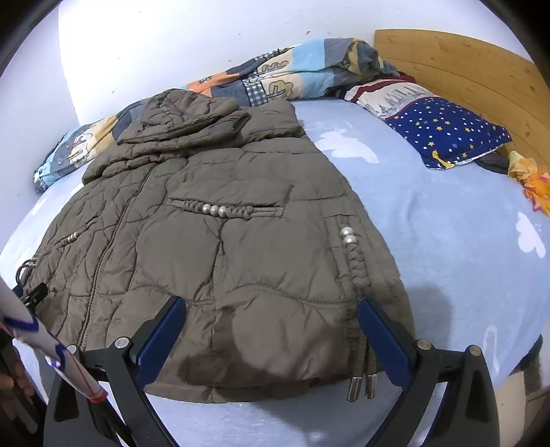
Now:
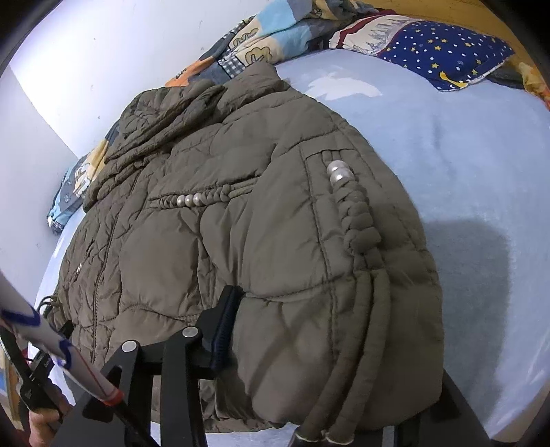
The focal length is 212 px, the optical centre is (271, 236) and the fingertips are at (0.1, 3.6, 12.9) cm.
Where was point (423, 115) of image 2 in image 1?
[407, 189]
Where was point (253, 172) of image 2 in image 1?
[274, 203]
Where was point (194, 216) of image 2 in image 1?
[216, 223]
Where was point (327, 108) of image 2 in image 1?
[338, 171]
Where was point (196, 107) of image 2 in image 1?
[224, 127]
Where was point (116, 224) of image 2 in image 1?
[128, 208]
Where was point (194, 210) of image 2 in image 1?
[217, 219]
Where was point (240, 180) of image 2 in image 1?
[262, 205]
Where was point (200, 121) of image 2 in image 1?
[223, 141]
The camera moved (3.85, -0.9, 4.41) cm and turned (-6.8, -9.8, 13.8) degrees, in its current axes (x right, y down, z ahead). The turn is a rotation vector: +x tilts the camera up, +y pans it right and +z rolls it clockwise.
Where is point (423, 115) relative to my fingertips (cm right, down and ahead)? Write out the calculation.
In image 1: (407, 189)
Lens distortion: too large to triangulate
Depth ≈ 15.6 cm
Right of the camera ≈ 16.5 cm
Down from the camera ≈ -13.1 cm
From the fingertips = (right, down, depth) - fingertips = (16.5, -13.1, 15.6) - (0.1, 3.6, 12.9) = (16.4, -16.7, 2.7) cm
Between the fingers? no
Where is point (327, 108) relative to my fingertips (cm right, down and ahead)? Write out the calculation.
In image 1: (338, 171)
Lens distortion: too large to triangulate
Depth ≈ 15.0 cm
Right of the camera ≈ 4.7 cm
Down from the camera ≈ -10.7 cm
From the fingertips = (right, down, depth) - fingertips = (4.7, -10.7, 15.0) - (0.1, 3.6, 12.9) = (4.6, -14.3, 2.1) cm
Between the fingers? no
